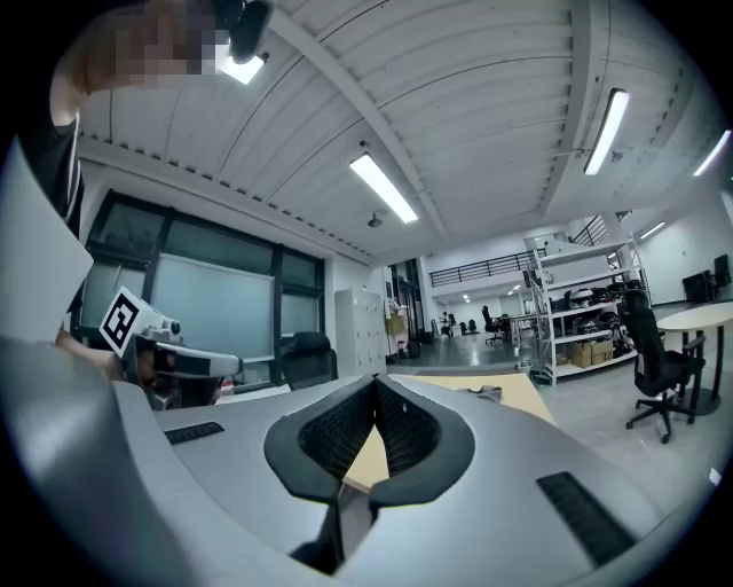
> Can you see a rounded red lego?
no
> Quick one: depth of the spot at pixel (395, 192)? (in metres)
approx. 1.67 m
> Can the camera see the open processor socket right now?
no
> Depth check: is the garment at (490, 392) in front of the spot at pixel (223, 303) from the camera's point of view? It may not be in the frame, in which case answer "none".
yes
